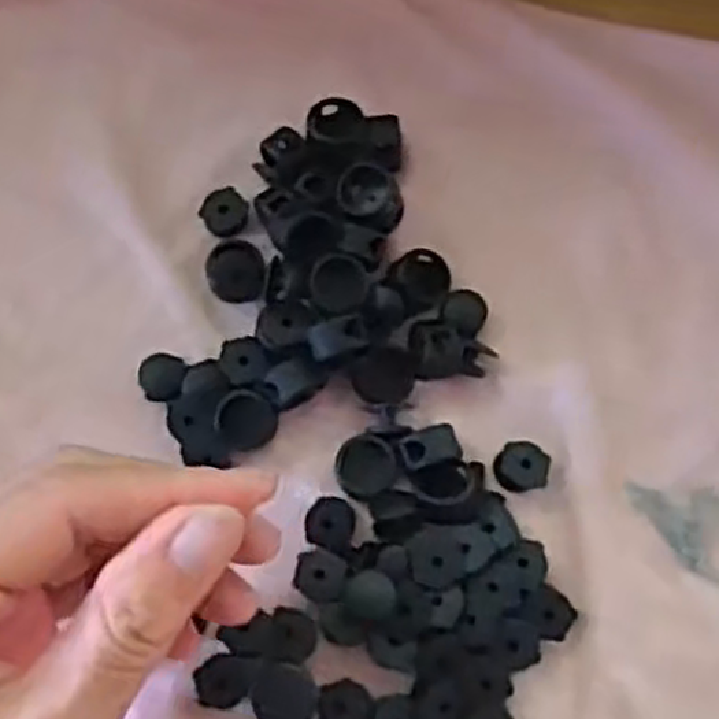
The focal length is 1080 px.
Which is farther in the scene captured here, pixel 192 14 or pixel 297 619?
pixel 192 14

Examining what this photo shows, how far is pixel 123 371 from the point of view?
0.305m

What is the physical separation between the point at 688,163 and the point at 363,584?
0.158 meters

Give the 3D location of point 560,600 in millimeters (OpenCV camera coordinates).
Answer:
(52, 63, 297)

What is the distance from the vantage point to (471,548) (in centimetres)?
29.5

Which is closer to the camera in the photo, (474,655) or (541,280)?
(474,655)

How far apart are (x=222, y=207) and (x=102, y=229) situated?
37 millimetres

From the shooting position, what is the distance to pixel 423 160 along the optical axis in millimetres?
324

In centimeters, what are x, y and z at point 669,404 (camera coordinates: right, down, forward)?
(8.6, 1.2, 31.8)

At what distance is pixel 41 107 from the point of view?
32.1 centimetres

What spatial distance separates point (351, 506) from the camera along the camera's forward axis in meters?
0.302

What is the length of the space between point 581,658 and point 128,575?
136mm

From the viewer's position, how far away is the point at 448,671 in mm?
292

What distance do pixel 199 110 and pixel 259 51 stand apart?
26mm

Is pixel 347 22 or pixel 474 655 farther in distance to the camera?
pixel 347 22

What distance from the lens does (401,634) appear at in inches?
11.47

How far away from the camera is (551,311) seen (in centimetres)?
31.9

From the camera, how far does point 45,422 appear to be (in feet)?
0.985

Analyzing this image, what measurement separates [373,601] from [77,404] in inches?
3.86

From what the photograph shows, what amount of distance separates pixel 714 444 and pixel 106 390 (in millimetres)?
172

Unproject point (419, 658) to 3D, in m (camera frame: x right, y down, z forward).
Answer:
(0.015, 0.077, 0.292)
